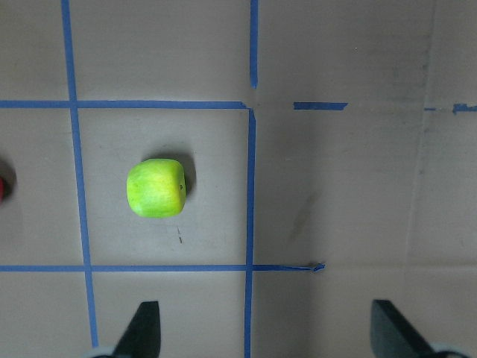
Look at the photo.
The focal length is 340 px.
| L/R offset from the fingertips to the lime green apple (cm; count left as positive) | 11.4 |
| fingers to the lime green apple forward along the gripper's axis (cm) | 25.6 |
